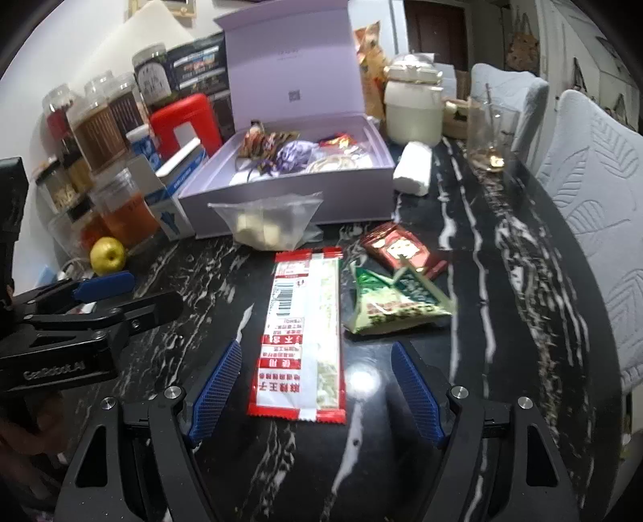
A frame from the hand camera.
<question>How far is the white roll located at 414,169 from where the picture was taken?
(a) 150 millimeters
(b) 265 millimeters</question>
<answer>(b) 265 millimeters</answer>
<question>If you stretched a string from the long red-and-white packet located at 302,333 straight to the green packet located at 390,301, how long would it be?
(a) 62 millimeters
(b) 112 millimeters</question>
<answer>(a) 62 millimeters</answer>
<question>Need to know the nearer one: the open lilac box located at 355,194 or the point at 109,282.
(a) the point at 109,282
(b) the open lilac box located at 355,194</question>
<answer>(a) the point at 109,282</answer>
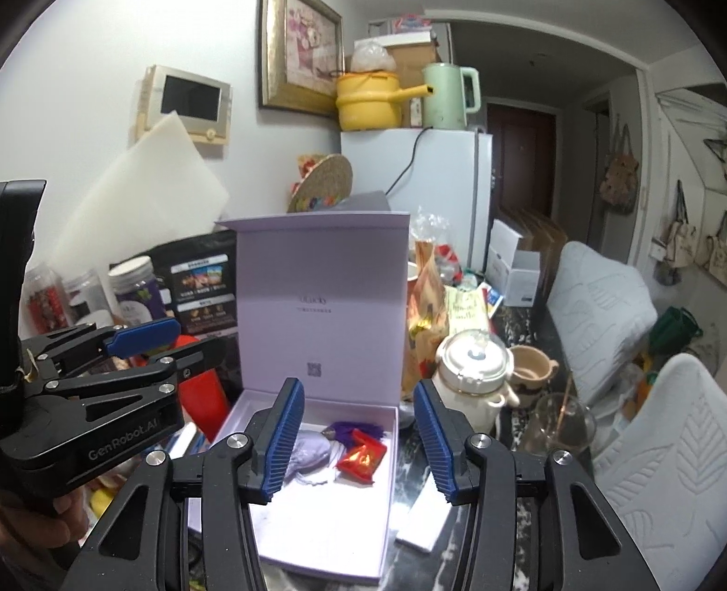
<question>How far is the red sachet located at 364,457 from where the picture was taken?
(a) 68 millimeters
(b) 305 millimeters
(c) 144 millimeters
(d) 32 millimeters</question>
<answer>(b) 305 millimeters</answer>
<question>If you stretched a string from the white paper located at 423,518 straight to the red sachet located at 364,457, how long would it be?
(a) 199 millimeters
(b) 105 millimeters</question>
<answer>(b) 105 millimeters</answer>
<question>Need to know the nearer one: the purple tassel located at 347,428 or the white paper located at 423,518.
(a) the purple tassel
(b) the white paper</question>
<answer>(b) the white paper</answer>
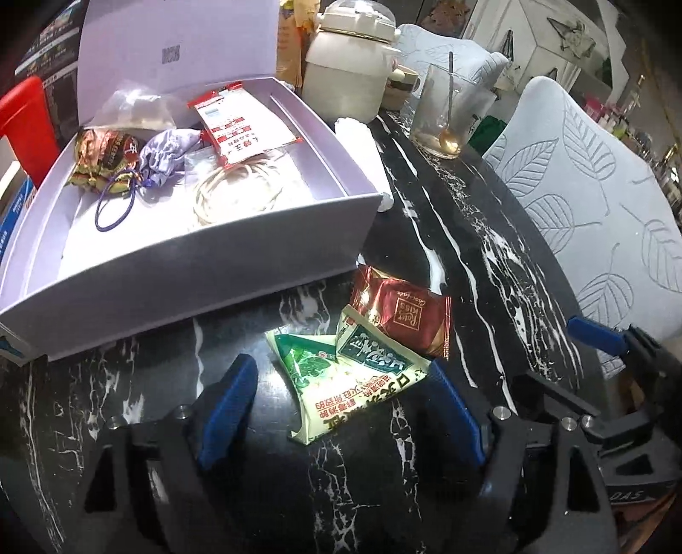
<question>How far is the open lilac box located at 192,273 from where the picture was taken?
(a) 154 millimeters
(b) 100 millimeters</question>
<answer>(b) 100 millimeters</answer>
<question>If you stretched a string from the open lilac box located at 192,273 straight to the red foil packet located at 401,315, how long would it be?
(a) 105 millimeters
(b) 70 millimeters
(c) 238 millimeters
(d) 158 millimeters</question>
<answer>(a) 105 millimeters</answer>
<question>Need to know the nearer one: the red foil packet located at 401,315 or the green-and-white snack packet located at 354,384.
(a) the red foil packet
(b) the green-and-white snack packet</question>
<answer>(b) the green-and-white snack packet</answer>
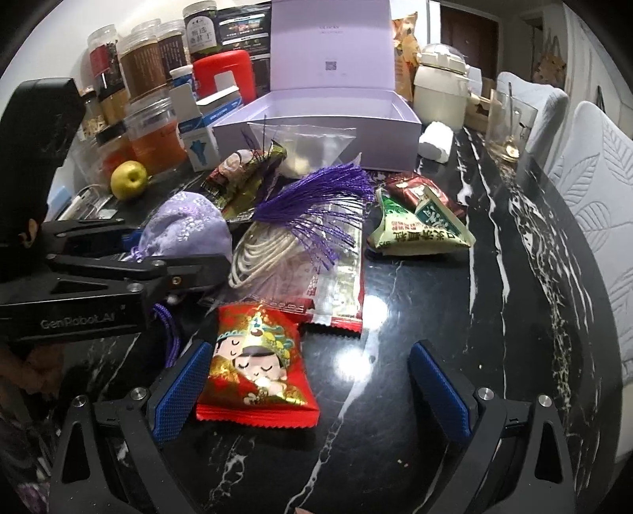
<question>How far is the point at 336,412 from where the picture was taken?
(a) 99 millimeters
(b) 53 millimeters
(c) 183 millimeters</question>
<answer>(a) 99 millimeters</answer>
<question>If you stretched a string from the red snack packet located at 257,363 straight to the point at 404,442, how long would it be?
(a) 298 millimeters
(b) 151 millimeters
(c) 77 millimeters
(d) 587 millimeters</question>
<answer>(c) 77 millimeters</answer>
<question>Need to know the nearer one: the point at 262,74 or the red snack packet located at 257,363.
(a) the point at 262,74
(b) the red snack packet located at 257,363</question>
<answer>(b) the red snack packet located at 257,363</answer>
